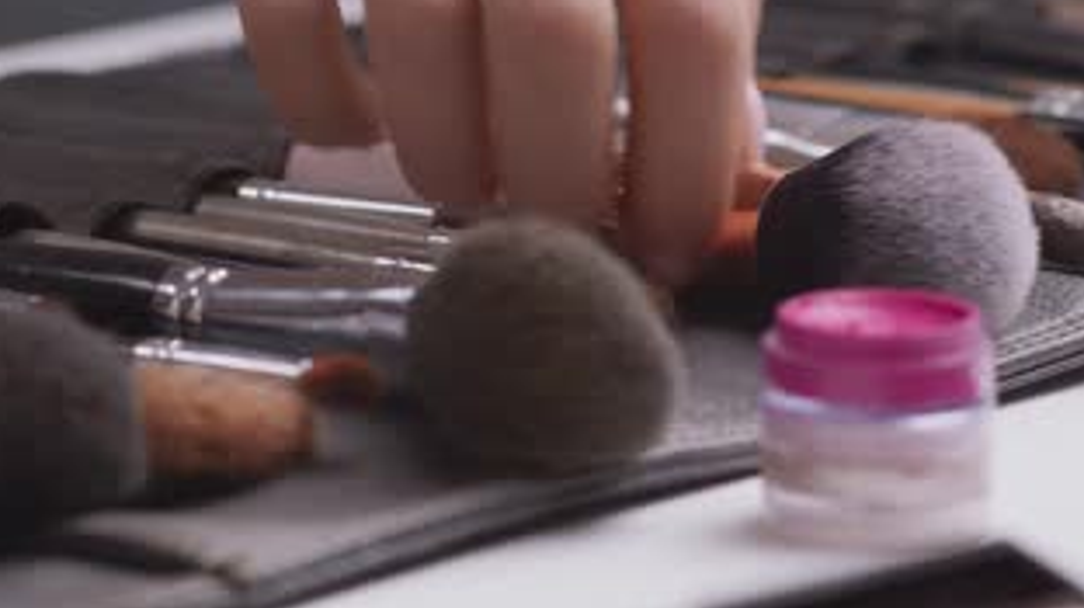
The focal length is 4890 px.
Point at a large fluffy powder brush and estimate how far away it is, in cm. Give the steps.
Location: (905, 220)
Endpoints: (759, 220), (1033, 224)
Span in the image = sqrt((1033 - 759)^2 + (224 - 220)^2) = 274 px
Actual span ≈ 3.8 cm
Depth = focal length * actual span / span in the image = 4890 * 3.8 / 274 = 67.8 cm
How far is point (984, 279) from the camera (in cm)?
66.8
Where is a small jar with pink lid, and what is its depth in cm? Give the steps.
Location: (877, 422)
Endpoints: (870, 290), (887, 547)
Span in the image = sqrt((887 - 870)^2 + (547 - 290)^2) = 258 px
Actual span ≈ 3.2 cm
Depth = focal length * actual span / span in the image = 4890 * 3.2 / 258 = 60.7 cm
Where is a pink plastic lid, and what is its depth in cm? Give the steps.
Location: (880, 349)
Endpoints: (762, 342), (984, 356)
Span in the image = sqrt((984 - 762)^2 + (356 - 342)^2) = 222 px
Actual span ≈ 2.8 cm
Depth = focal length * actual span / span in the image = 4890 * 2.8 / 222 = 61.7 cm
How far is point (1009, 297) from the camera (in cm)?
67.5
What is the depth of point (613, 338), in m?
0.611
